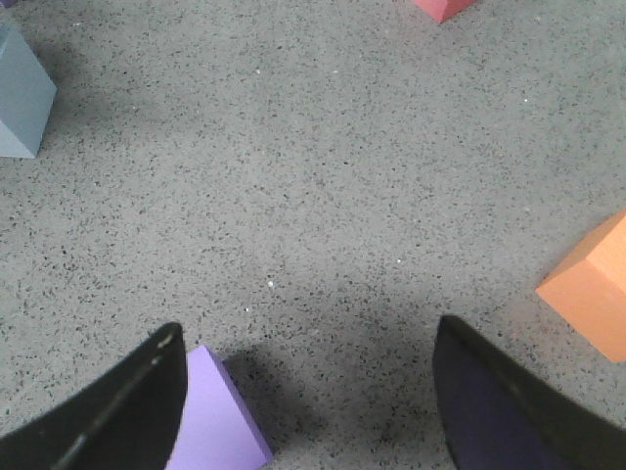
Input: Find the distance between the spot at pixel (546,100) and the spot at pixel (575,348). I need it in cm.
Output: 18.6cm
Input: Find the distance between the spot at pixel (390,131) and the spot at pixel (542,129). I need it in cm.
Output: 11.2cm
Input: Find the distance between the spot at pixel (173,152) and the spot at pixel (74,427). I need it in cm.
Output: 28.7cm
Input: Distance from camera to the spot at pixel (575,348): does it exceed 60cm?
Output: no
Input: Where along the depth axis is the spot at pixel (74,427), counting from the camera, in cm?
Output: 7.1cm
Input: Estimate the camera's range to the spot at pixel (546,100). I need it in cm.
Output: 36.9cm
